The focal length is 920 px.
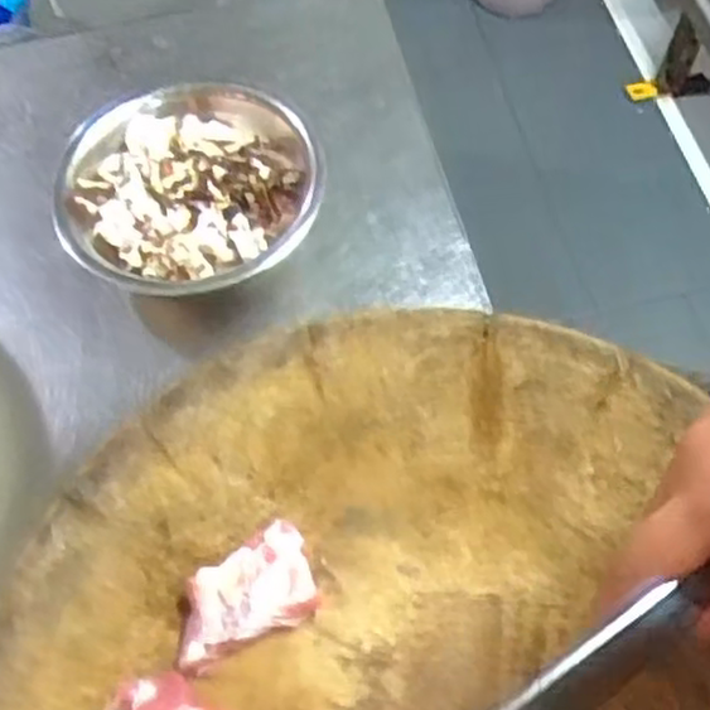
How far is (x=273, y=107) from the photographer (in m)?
0.619

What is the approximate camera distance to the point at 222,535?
445mm

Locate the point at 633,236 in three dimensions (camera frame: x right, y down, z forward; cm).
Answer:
(50.3, -21.4, 166.2)

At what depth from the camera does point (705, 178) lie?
5.358 feet

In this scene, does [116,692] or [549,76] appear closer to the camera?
[116,692]

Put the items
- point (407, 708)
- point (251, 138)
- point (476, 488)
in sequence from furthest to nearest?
point (251, 138), point (476, 488), point (407, 708)

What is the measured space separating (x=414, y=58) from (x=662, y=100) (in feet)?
1.572

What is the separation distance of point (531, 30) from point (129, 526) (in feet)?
5.374

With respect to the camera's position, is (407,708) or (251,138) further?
(251,138)

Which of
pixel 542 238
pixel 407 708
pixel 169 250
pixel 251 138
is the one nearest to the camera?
pixel 407 708

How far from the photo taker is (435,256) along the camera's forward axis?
1.986ft

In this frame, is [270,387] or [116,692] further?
[270,387]

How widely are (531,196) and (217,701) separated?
1.457 metres

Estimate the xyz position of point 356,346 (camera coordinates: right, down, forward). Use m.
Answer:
(0.001, -0.005, 0.478)

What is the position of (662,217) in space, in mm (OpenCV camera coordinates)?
(554, -247, 1659)

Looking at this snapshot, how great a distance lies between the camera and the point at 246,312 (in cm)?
59.4

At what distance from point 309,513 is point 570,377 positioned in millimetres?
148

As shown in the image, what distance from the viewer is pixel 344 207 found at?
62.3 cm

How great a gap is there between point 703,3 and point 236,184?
124.6 cm

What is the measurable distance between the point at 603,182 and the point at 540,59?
11.45 inches

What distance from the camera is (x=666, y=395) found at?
45.2 centimetres

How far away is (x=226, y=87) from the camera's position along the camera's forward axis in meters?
0.629

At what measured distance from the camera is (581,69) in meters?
1.786
